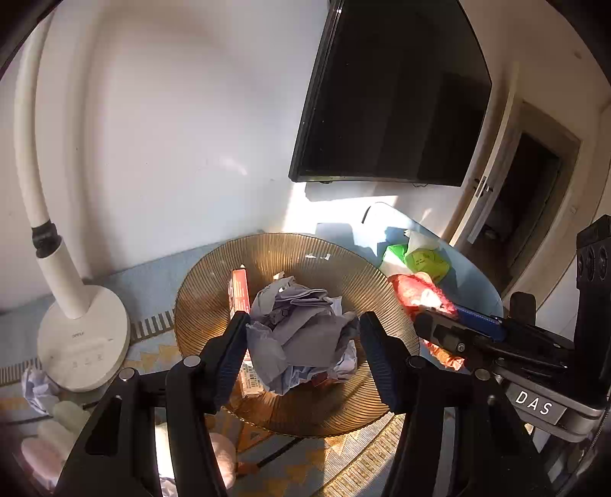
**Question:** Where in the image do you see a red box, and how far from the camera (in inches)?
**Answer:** (240, 290), 10.0 inches

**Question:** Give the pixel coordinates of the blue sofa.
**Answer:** I don't see a blue sofa.

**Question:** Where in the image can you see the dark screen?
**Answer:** (393, 95)

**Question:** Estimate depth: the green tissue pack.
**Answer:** ~15.5 inches.

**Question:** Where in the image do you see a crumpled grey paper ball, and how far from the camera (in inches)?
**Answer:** (305, 344), 4.7 inches

